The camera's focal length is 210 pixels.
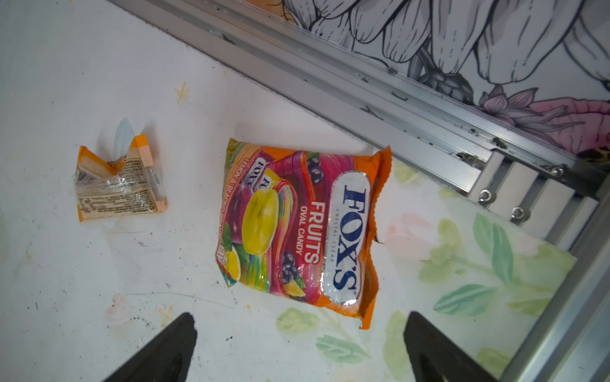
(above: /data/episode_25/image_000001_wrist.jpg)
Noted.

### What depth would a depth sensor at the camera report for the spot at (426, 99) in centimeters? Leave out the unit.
22.9

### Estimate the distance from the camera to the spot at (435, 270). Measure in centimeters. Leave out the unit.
18.6

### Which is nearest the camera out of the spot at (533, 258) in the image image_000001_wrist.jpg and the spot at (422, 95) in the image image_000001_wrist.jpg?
spot at (533, 258) in the image image_000001_wrist.jpg

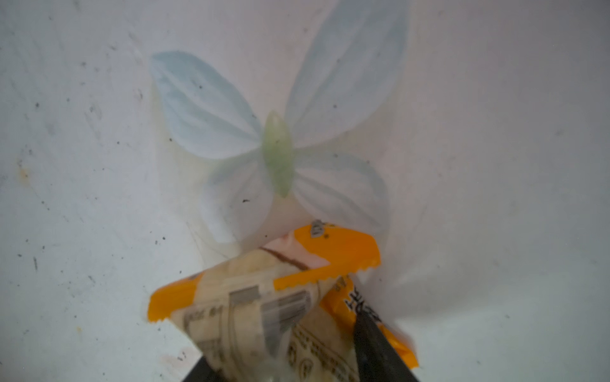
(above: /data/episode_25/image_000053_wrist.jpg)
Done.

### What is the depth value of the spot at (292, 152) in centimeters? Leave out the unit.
8.8

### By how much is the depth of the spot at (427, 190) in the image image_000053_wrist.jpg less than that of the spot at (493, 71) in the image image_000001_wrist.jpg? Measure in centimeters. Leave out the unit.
9.9

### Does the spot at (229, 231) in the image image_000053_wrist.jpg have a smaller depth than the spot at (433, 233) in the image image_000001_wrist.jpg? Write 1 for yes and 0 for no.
1

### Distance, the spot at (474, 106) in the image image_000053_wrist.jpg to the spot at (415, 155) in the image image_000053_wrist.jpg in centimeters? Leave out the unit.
2.2

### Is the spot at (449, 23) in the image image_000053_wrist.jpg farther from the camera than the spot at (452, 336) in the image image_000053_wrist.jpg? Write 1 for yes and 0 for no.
0

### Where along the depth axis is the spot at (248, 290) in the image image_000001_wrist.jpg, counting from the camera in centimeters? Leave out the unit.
21.8

